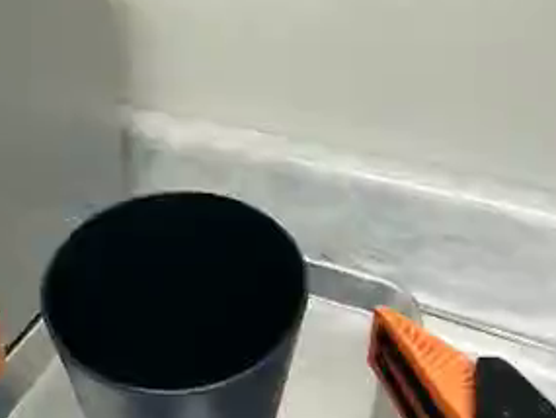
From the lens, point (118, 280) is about 7.2 inches away.
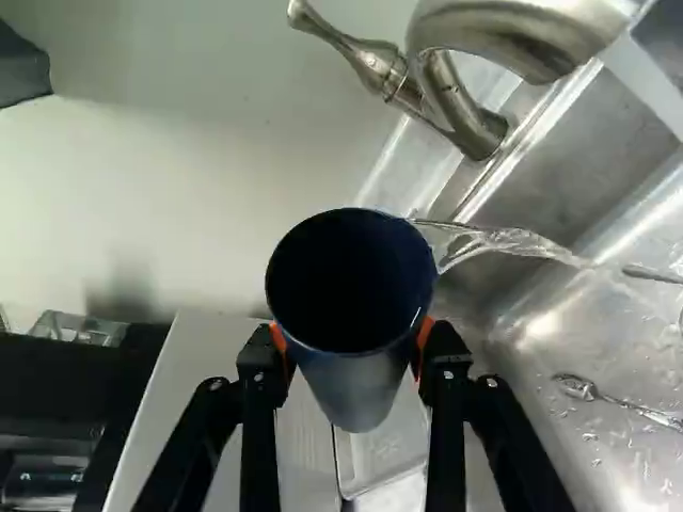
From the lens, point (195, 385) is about 15.6 inches away.
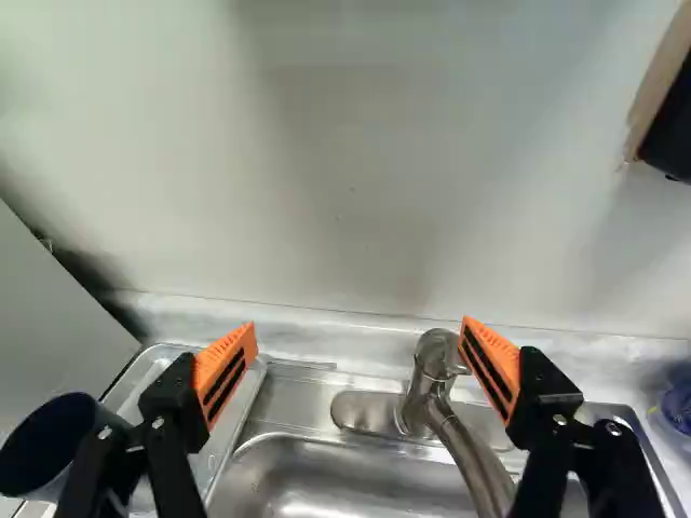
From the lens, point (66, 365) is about 13.2 inches away.
